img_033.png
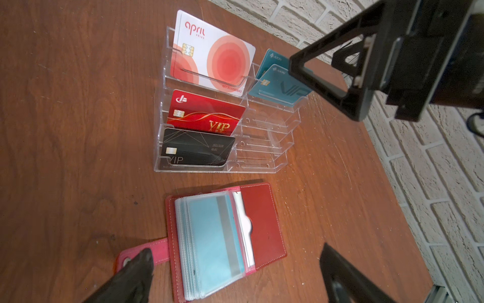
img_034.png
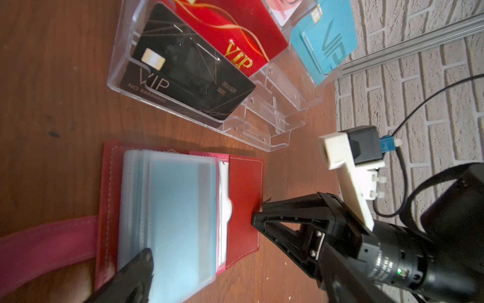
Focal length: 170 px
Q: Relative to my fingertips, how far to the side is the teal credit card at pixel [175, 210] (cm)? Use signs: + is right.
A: -4.1
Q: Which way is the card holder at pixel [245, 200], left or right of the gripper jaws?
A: right
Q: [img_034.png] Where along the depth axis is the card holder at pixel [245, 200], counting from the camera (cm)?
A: 18.8
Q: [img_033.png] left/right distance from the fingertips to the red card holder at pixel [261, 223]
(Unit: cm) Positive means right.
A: 3.7
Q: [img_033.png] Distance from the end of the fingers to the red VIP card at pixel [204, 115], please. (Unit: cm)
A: 14.9
